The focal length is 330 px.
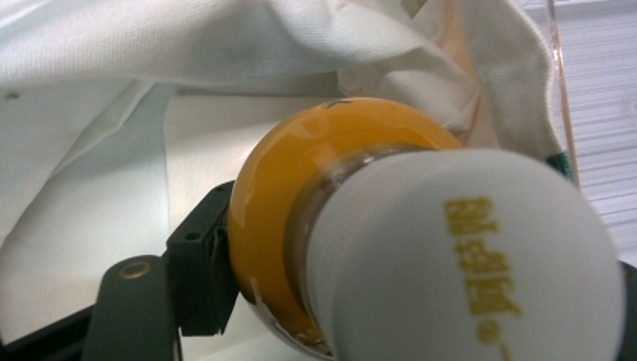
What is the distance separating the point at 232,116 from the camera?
18.4 centimetres

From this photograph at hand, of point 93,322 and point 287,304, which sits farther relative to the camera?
point 287,304

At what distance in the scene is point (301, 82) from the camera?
0.187 m

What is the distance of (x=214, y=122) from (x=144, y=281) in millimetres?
125

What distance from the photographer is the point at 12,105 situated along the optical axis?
0.108 metres

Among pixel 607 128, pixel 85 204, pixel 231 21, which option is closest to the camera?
pixel 231 21

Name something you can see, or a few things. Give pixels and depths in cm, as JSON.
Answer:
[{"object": "orange bottle", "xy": [291, 204], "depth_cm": 8.2}]

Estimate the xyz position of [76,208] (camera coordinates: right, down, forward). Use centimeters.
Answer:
(-13.2, 1.5, 17.9)

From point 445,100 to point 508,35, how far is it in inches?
1.84

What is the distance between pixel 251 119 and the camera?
0.186 m

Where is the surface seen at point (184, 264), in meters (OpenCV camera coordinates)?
(-0.033, 0.021, 0.081)

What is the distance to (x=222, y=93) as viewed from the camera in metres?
0.182

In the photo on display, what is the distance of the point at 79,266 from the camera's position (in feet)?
0.587

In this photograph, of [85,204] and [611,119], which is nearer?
[85,204]

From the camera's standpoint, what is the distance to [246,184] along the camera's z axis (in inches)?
3.42

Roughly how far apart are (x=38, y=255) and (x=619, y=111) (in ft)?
1.195

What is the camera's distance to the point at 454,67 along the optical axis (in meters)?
0.128

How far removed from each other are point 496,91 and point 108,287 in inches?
4.42
